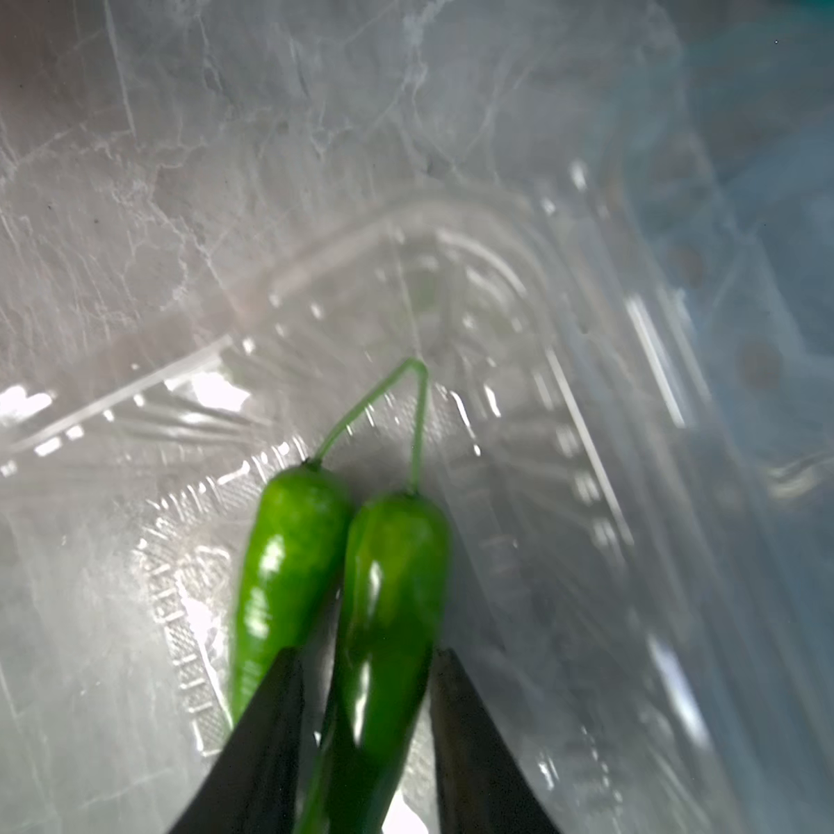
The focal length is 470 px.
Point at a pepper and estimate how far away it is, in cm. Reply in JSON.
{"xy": [399, 543], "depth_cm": 9.9}
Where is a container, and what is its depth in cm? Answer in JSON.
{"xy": [732, 470], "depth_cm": 10.2}
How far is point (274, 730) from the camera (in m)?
0.072
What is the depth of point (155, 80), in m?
0.136
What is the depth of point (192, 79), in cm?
13.3
